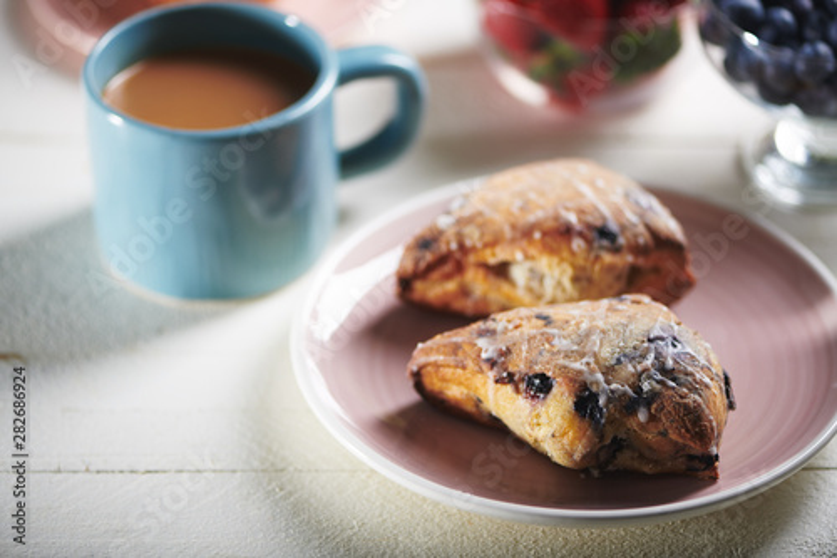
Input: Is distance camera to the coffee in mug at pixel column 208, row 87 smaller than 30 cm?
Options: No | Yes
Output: No
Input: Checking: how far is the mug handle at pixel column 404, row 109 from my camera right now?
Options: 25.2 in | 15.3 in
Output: 25.2 in
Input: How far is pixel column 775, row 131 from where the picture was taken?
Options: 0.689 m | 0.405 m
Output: 0.689 m
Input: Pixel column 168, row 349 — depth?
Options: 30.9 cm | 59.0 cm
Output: 59.0 cm
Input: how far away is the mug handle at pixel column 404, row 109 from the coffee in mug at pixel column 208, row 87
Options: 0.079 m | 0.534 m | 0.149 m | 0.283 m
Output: 0.079 m
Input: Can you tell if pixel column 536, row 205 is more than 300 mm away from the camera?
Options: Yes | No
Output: Yes
